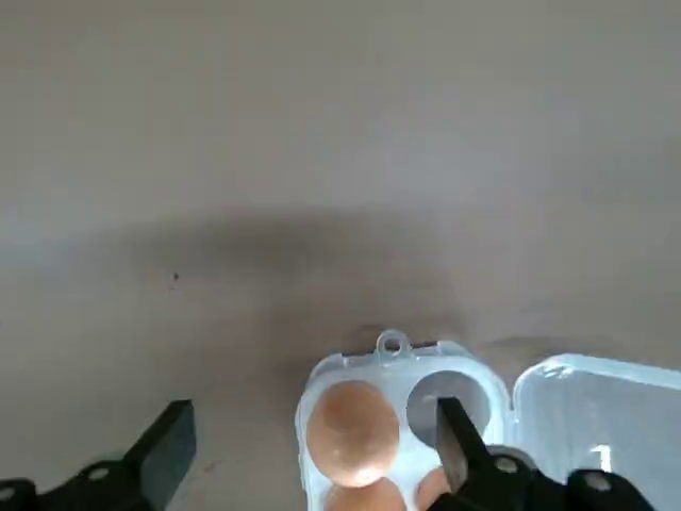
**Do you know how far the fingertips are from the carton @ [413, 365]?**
6.3 cm in a straight line.

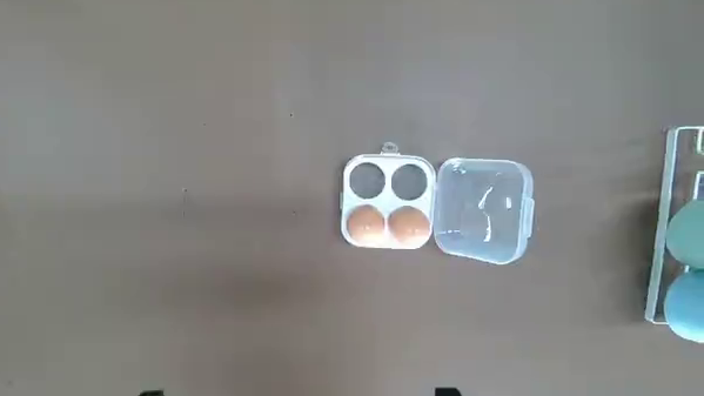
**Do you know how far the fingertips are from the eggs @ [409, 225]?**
36.9 cm in a straight line.

